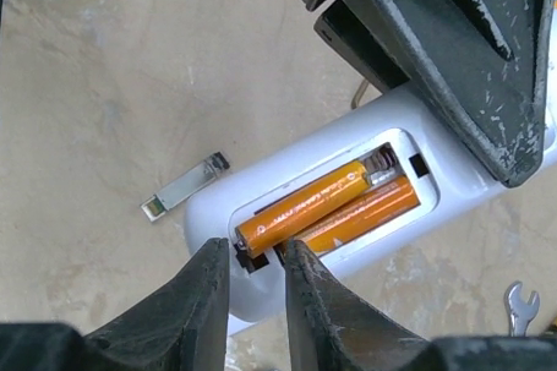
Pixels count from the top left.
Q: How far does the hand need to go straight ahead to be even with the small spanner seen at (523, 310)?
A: Roughly 89 millimeters.
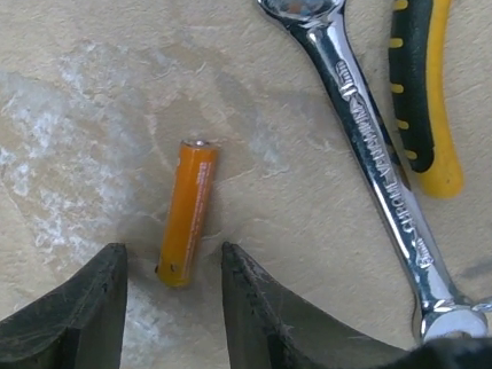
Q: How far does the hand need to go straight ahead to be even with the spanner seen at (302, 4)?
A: Roughly 35 millimeters.
